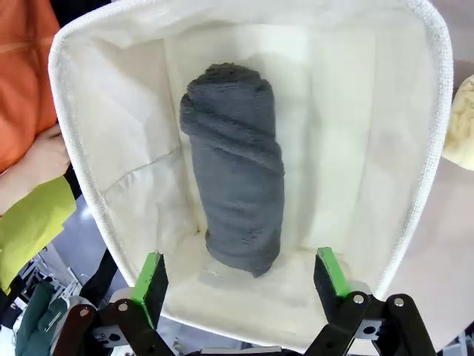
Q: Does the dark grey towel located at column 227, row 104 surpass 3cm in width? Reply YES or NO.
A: YES.
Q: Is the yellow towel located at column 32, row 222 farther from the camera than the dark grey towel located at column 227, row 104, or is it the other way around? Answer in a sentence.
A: Between the yellow towel located at column 32, row 222 and the dark grey towel located at column 227, row 104, the object deeper in the scene is the yellow towel.
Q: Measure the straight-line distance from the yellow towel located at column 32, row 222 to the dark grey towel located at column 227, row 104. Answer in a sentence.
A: From the yellow towel located at column 32, row 222 to the dark grey towel located at column 227, row 104 it is 139.2cm.
